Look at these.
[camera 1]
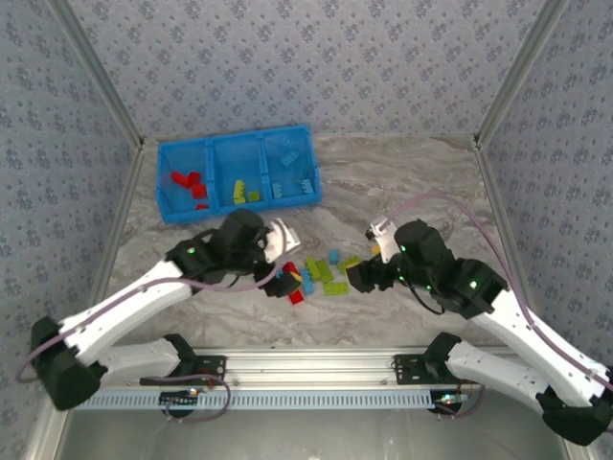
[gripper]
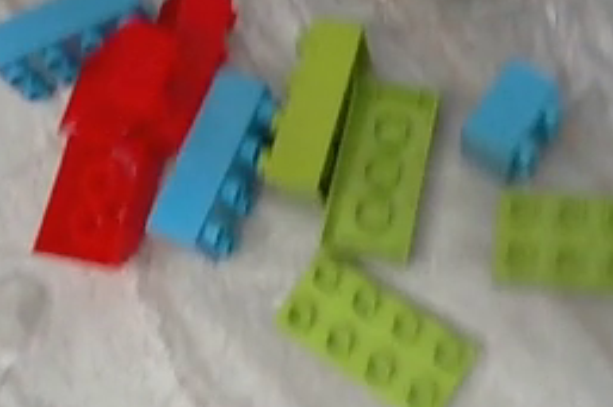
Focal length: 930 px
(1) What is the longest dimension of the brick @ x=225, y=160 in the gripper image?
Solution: 65 mm
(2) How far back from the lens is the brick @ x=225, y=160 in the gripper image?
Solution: 325 mm
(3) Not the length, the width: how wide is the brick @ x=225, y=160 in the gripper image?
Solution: 28 mm
